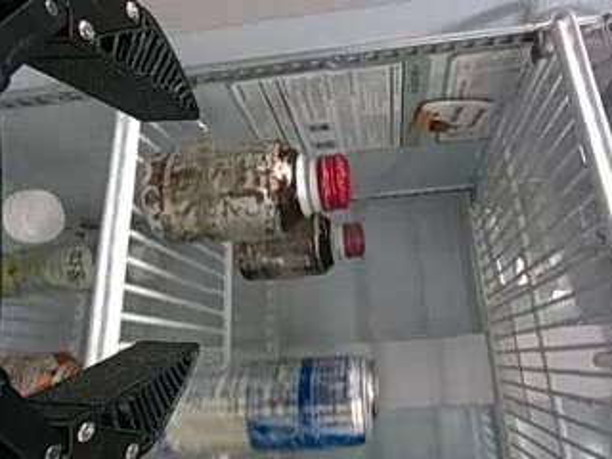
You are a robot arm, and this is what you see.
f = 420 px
Relative to the camera, the spot at pixel (150, 393) sits at a depth of 14 centimetres.
Relative to the camera, the spot at pixel (241, 391) sits at a depth of 25 centimetres.
Relative to the camera, the spot at pixel (463, 127) sits at a depth of 39 centimetres.
